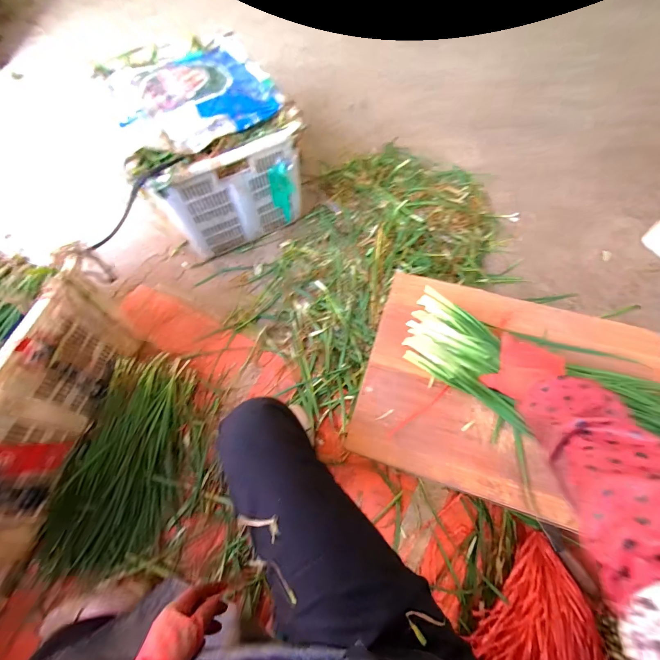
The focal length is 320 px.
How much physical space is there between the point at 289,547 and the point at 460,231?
3.136 ft

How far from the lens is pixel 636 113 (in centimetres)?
126.6

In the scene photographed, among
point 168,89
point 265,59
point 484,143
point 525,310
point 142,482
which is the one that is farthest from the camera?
point 265,59

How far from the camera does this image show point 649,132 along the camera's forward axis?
122.6cm

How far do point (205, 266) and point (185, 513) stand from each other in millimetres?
709

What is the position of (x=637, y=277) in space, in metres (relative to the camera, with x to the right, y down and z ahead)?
(0.903, -0.153, 0.944)

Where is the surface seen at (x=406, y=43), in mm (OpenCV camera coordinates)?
(389, -1454, 1631)

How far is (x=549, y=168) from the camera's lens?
112.3 centimetres

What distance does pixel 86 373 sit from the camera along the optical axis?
0.758m

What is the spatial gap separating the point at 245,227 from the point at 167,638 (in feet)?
3.107

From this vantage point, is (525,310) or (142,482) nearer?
(525,310)

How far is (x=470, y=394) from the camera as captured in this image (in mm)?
565

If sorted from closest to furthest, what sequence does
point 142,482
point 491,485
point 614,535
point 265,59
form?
point 614,535
point 491,485
point 142,482
point 265,59

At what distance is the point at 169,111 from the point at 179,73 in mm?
132

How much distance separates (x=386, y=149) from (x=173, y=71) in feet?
2.321

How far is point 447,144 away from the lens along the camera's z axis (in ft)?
4.213

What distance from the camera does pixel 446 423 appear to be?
553 mm

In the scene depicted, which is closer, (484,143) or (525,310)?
(525,310)

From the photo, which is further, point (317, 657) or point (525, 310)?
point (525, 310)

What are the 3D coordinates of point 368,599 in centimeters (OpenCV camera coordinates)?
(4.3, 29.9, 35.7)

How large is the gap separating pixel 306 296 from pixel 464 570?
2.575 ft

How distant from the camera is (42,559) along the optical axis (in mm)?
695

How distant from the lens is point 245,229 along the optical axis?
103.0 centimetres
